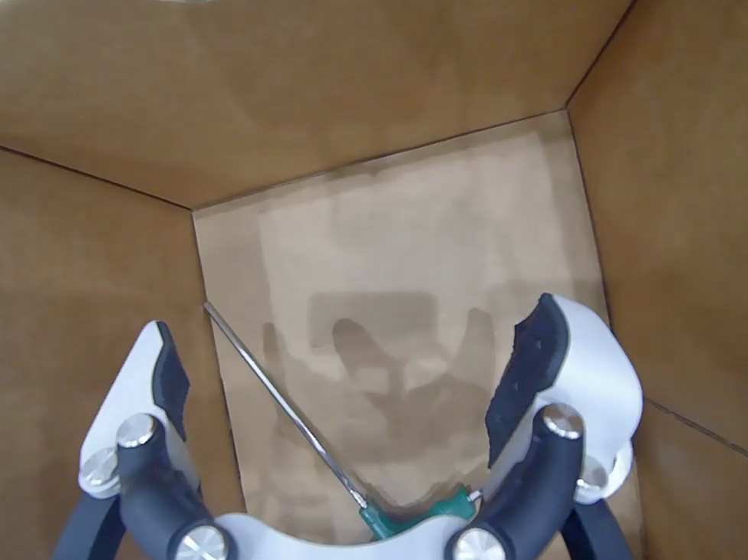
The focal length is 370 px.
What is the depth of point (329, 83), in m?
0.135
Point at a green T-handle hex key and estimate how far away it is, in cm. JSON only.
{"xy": [383, 527], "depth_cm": 19.5}
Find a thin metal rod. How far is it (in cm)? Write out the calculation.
Location: (215, 316)
Edge pixels: (204, 303), (366, 507)
Span in pixels = √((366 − 204)² + (507 − 303)²) = 260 px
Physical span ≈ 15.3 cm
Distance from the camera = focal length × physical span ÷ span in pixels = 370 × 15.3 ÷ 260 = 21.8 cm
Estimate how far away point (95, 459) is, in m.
0.078
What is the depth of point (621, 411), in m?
0.074
